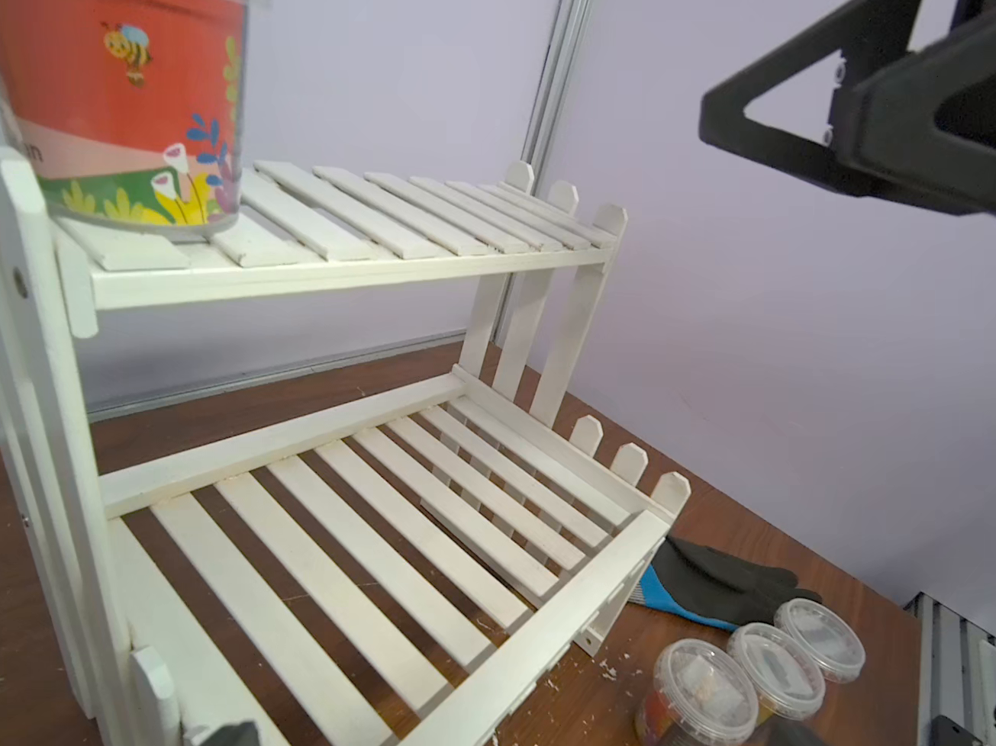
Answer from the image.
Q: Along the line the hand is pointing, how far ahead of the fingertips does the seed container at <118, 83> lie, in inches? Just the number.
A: 3.0
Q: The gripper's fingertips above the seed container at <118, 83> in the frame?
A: no
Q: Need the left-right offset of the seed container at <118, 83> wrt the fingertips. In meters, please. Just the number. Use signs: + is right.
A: -0.086
